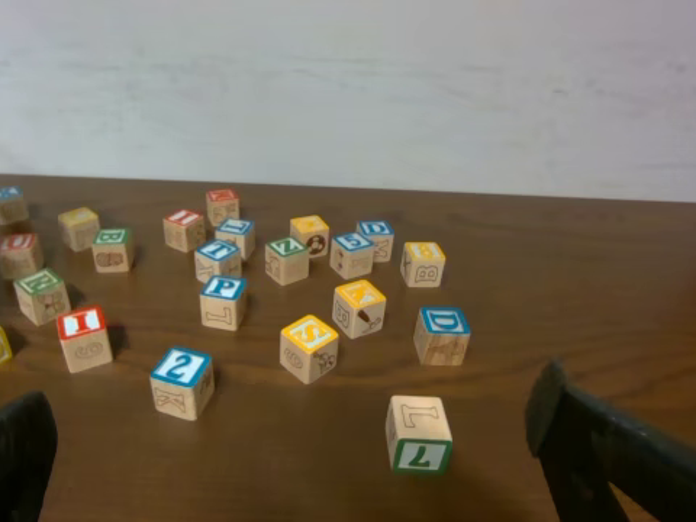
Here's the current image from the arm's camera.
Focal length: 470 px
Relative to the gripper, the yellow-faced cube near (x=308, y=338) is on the right.
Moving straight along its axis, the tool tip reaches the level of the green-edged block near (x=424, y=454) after 116 mm.
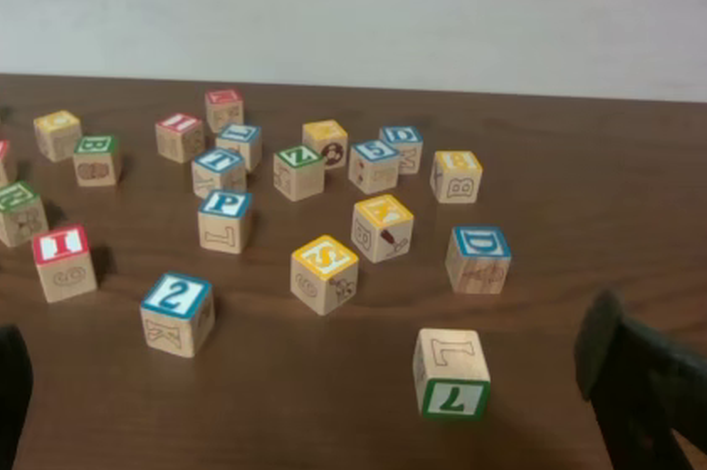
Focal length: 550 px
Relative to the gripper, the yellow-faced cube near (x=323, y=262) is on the right.
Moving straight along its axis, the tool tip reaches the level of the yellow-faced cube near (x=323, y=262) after 190 mm.
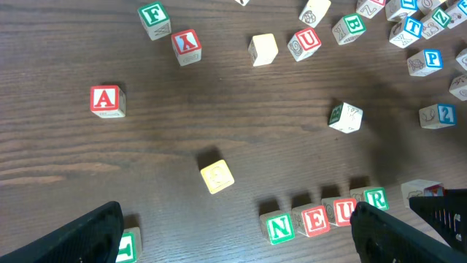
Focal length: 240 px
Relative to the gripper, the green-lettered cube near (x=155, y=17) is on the left.
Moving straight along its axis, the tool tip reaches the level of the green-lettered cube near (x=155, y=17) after 256 mm.
